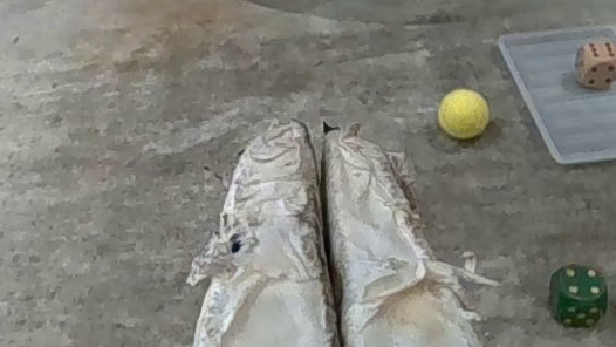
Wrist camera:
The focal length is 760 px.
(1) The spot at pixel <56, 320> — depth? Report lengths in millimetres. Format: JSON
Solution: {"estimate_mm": 867}
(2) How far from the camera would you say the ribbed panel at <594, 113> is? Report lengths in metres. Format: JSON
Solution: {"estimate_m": 1.044}
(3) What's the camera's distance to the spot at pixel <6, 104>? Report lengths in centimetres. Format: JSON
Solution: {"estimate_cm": 115.7}
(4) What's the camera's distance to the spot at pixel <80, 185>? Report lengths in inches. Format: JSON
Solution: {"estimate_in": 40.4}
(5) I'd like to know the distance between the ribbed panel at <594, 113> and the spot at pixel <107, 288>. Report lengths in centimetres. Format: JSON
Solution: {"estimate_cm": 67.9}
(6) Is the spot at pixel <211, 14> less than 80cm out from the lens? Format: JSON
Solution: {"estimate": false}
